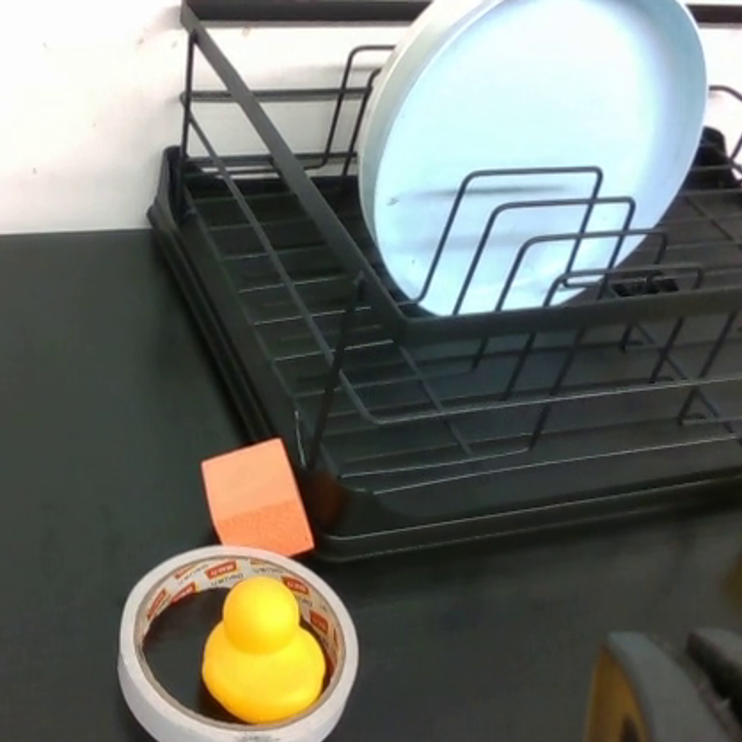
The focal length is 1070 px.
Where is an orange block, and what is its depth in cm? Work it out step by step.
Position in the image: (256, 506)
Edges: (237, 450), (270, 551)
Apparent size = sqrt((270 - 237)^2 + (551 - 450)^2) = 106 px
Actual size ≈ 4.8 cm
Depth = focal length * actual size / apparent size = 1070 * 4.8 / 106 = 48.5 cm
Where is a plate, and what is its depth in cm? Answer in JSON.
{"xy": [576, 98], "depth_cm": 59.1}
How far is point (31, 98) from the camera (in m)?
0.635
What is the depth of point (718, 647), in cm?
10.6
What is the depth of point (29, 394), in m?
0.554
